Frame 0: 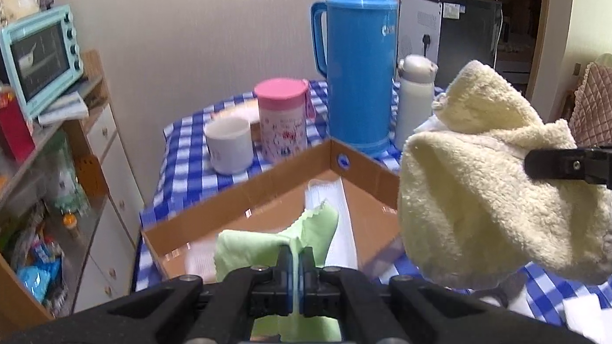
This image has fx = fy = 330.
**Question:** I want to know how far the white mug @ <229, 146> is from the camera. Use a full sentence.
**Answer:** Measured from the camera, the white mug @ <229, 146> is 54.3cm away.

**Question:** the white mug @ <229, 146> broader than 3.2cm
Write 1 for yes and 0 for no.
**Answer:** 1

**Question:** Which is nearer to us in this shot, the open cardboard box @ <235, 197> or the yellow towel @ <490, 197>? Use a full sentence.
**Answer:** Between the open cardboard box @ <235, 197> and the yellow towel @ <490, 197>, the lens is nearest to the yellow towel.

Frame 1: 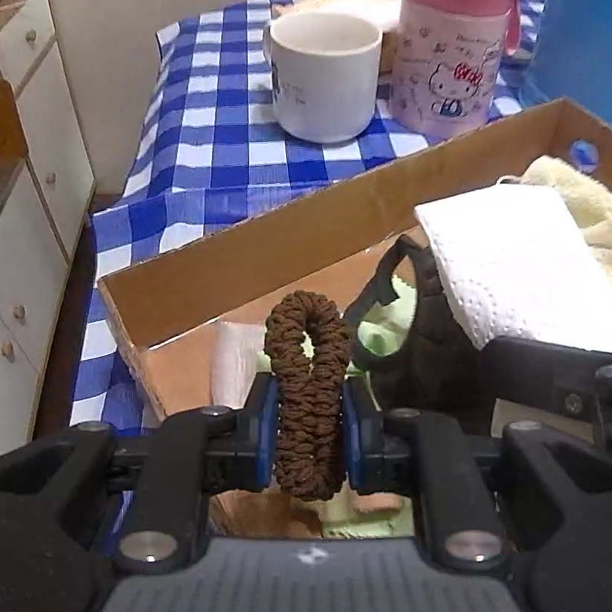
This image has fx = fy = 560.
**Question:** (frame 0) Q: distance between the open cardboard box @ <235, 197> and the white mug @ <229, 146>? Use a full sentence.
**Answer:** A string stretched from the open cardboard box @ <235, 197> to the white mug @ <229, 146> would measure 11.9cm.

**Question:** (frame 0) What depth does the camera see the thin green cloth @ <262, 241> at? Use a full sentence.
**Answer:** The distance between the lens and the thin green cloth @ <262, 241> is 15.1cm.

